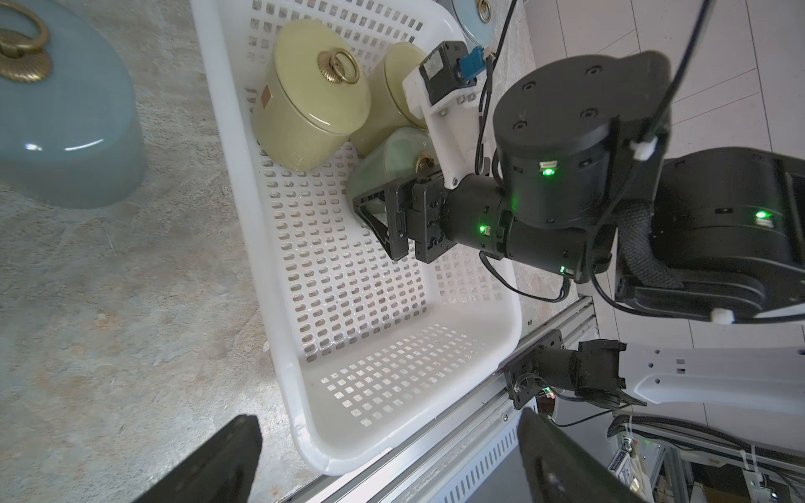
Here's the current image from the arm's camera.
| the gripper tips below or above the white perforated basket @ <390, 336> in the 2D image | below |
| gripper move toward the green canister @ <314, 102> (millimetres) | left by 57; up by 92; forward by 167 |
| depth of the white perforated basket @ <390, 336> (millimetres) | 312 |
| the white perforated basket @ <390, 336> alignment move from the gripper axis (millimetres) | left by 4; down by 124 |
